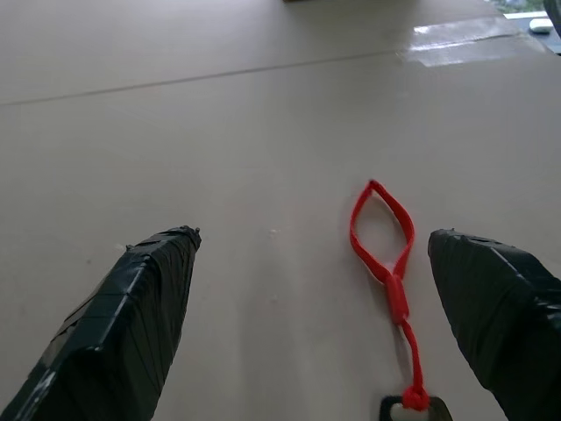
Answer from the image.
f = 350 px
farther item, pixel (307, 251) vs pixel (294, 66) = pixel (294, 66)
closer to viewer the red keychain at (387, 253) vs pixel (268, 396) = pixel (268, 396)
lens-to-pixel (266, 353) distance = 14 cm
closer to camera (pixel (116, 281) vs pixel (369, 351)) = pixel (116, 281)
